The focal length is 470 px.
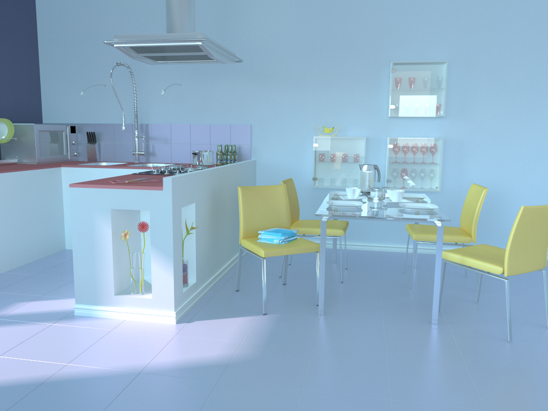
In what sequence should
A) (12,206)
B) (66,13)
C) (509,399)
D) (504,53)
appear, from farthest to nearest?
(66,13)
(504,53)
(12,206)
(509,399)

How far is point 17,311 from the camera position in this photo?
9.04 feet

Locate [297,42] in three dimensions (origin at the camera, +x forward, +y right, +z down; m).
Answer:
(4.19, 0.21, -1.44)

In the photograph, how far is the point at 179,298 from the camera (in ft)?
8.72

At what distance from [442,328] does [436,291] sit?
20cm

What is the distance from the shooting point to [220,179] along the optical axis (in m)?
3.33

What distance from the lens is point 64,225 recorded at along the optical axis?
420 cm

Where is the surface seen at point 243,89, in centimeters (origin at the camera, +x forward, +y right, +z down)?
(433, -28, -106)

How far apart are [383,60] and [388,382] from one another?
2908 millimetres

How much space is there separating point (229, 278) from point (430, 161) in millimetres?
1937

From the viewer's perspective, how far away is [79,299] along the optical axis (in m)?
2.70

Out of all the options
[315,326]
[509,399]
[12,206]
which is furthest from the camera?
[12,206]

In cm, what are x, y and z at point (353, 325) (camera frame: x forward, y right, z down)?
(260, 44, 66)

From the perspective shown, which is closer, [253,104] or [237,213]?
[237,213]

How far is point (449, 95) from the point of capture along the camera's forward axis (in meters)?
4.01

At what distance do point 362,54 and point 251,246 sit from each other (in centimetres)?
218

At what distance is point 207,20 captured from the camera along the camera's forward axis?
4309 mm

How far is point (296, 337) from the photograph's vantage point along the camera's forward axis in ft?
7.99

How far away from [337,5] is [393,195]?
1.93m

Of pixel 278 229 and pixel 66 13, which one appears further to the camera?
pixel 66 13

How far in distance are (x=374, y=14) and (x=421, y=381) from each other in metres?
3.12

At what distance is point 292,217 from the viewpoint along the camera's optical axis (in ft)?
11.6

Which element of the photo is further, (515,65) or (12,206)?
(515,65)
